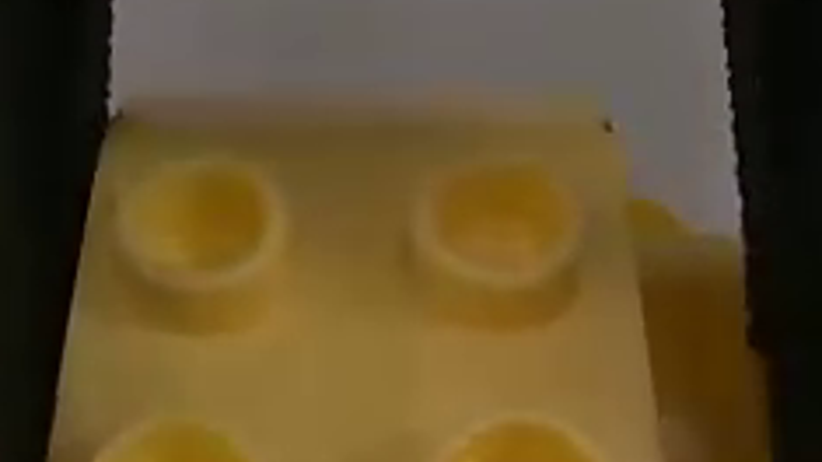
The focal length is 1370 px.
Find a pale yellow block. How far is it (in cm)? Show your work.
Position in the image: (285, 320)
Edges: (57, 411), (655, 411)
Span in pixels = 655 - 57 = 598 px
Actual span ≈ 3.1 cm
Depth = focal length × actual span / span in pixels = 1370 × 3.1 / 598 = 7.1 cm
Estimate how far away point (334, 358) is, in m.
0.072
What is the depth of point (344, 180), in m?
0.079
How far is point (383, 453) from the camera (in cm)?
6.8
